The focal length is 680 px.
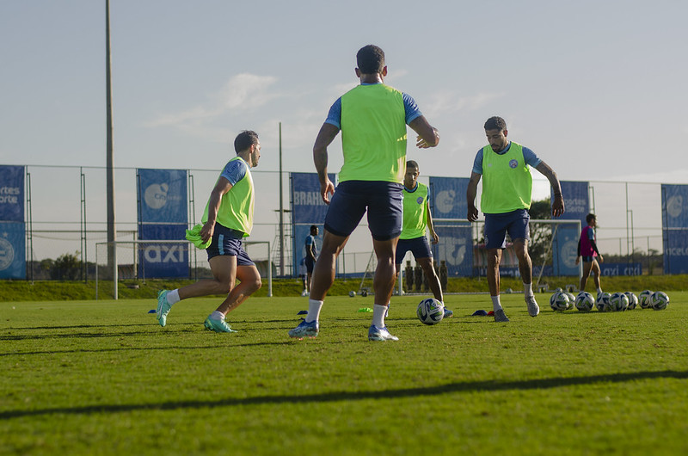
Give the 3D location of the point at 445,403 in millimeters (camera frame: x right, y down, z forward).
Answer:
(369, 642, 2492)

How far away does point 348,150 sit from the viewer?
17.2 ft

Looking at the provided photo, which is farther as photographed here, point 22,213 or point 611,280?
point 611,280

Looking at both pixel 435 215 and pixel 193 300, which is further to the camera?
pixel 435 215

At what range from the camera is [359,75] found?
17.7 feet

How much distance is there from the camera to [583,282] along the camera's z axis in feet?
47.9

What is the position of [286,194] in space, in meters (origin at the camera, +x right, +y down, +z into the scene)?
(-2.63, -1.56, 31.34)

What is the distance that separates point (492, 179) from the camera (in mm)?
8125

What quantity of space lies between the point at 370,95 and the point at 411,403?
319 cm

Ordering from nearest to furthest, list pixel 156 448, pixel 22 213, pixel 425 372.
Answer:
pixel 156 448 < pixel 425 372 < pixel 22 213

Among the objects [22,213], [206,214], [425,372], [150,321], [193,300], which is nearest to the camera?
[425,372]

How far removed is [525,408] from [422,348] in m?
2.08

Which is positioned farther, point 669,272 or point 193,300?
point 669,272

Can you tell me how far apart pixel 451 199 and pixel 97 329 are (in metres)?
27.5

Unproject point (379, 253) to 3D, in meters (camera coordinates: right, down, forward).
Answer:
(0.28, 0.20, 5.35)

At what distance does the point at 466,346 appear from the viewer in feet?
15.0

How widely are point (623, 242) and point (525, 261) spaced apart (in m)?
32.6

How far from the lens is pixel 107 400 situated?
2656 mm

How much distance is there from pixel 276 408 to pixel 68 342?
11.5ft

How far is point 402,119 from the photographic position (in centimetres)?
527

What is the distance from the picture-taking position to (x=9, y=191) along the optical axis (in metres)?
26.8

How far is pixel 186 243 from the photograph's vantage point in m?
26.4

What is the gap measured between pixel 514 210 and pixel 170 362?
524 cm
